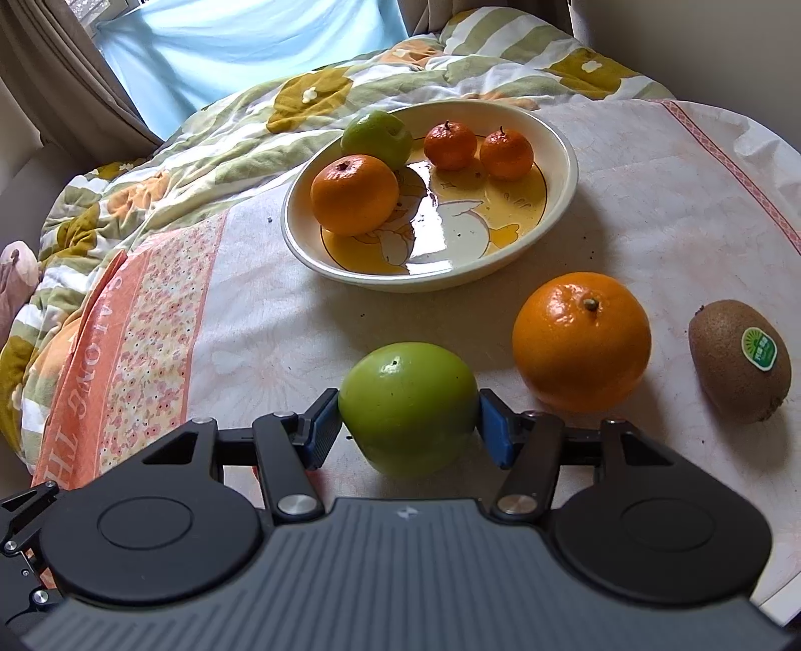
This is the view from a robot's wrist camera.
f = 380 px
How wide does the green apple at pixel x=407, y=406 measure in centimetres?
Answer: 4.6 cm
